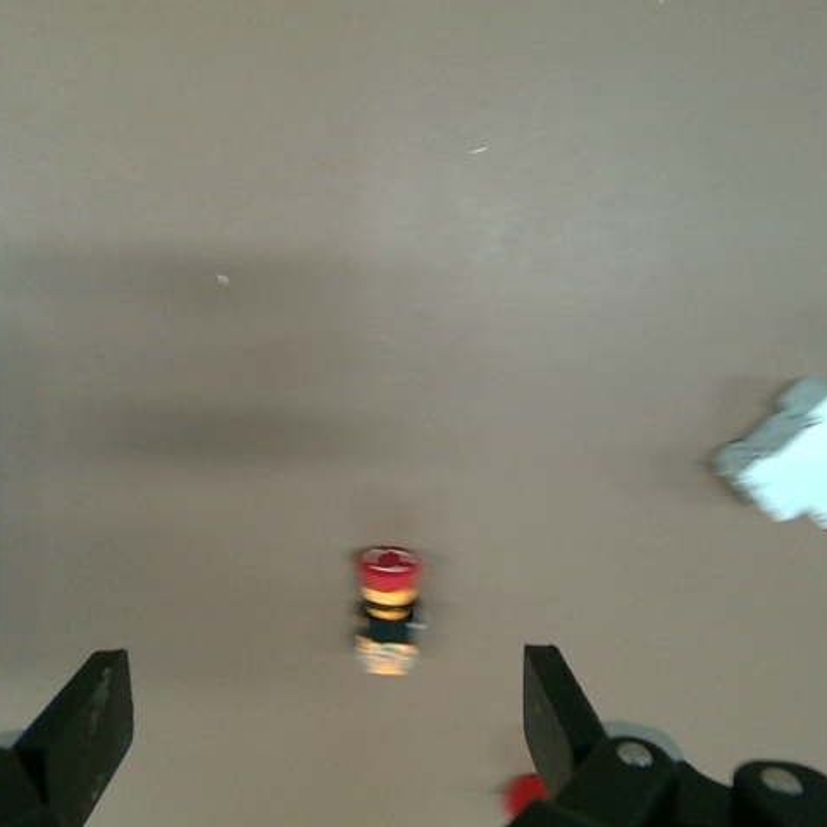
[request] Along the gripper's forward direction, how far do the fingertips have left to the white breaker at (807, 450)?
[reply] 223 millimetres
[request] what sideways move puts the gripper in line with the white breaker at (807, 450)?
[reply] Right by 268 millimetres
